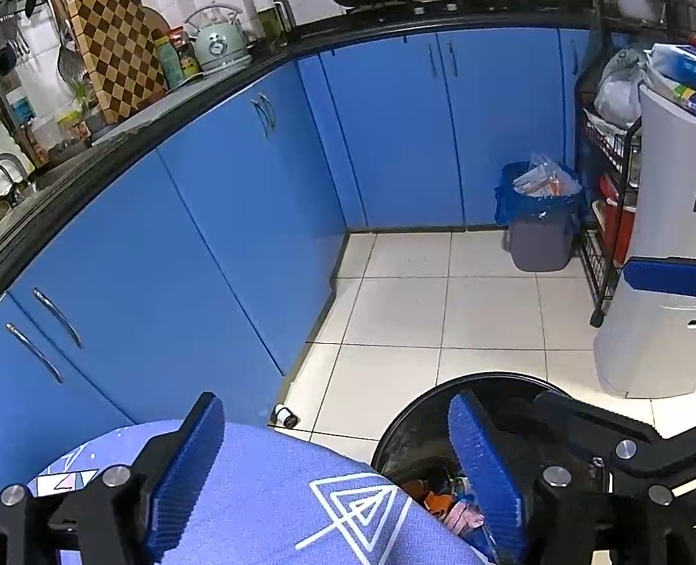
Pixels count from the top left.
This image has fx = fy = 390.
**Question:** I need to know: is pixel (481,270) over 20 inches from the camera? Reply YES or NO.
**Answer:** YES

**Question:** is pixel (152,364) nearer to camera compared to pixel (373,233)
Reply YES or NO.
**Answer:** YES

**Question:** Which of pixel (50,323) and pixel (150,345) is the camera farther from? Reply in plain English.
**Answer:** For pixel (50,323) versus pixel (150,345), the deeper object is pixel (150,345).

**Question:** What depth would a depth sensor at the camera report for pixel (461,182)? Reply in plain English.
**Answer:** Looking through the camera, pixel (461,182) is about 50.2 inches away.

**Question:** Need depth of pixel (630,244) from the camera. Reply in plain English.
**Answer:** From the viewpoint of this photo, pixel (630,244) is 26.7 inches away.

